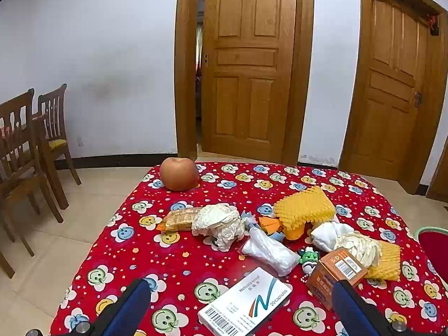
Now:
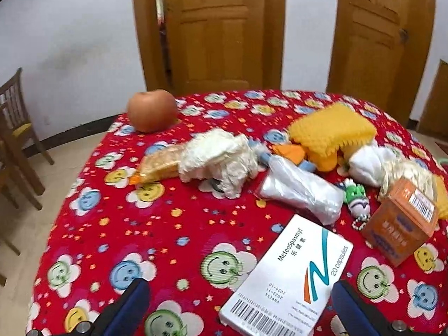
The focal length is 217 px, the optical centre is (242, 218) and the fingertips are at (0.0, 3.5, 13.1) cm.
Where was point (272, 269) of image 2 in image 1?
[233, 295]
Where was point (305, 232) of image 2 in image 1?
[260, 278]
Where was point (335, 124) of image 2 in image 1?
[304, 206]
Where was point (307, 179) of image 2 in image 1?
[272, 245]
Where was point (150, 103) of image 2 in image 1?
[178, 169]
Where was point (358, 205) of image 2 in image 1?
[307, 265]
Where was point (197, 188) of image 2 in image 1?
[202, 241]
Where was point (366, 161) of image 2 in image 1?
[324, 234]
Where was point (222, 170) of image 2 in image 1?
[218, 233]
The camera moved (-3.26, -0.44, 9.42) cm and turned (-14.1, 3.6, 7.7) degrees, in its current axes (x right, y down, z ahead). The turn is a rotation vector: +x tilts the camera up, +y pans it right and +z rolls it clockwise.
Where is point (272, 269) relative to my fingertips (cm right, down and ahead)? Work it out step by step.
Match in image 1: (233, 295)
Lens distortion: small
Without the rotation = (233, 295) rotated by (14.1, -3.6, -7.7) degrees = (227, 240)
Disparity in x = 227 − 272 = -45 px
Pixels from centre = 227 − 242 = -15 px
Depth = (focal length × move right − pixels from centre × move ahead) / disparity = (217 × (-3.26) − (-15) × 9.42) / (-45) = (-707.42 − (-141.3)) / (-45) = -566.12 / (-45) = 12.6 cm
Right of the camera = (x − centre x) × depth / focal length = (272 − 242) × 12.6 / 217 = 1.7 cm
Down from the camera = (y − centre y) × depth / focal length = (269 − 218) × 12.6 / 217 = 3.0 cm
Offset = (right, down, depth) − fingertips = (1.7, 3.0, 12.6) − (0.0, 3.5, 13.1) = (1.7, -0.5, -0.5) cm
Between the fingers? yes
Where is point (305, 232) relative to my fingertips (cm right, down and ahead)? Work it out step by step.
Match in image 1: (260, 278)
Lens distortion: small
Without the rotation = (260, 278) rotated by (14.1, -3.6, -7.7) degrees = (250, 221)
Disparity in x = 250 − 305 = -55 px
Pixels from centre = 250 − 242 = 8 px
Depth = (focal length × move right − pixels from centre × move ahead) / disparity = (217 × (-3.26) − 8 × 9.42) / (-55) = (-707.42 − 75.36) / (-55) = -782.78 / (-55) = 14.2 cm
Right of the camera = (x − centre x) × depth / focal length = (305 − 242) × 14.2 / 217 = 4.1 cm
Down from the camera = (y − centre y) × depth / focal length = (232 − 218) × 14.2 / 217 = 0.9 cm
Offset = (right, down, depth) − fingertips = (4.1, 0.9, 14.2) − (0.0, 3.5, 13.1) = (4.1, -2.6, 1.1) cm
Between the fingers? no
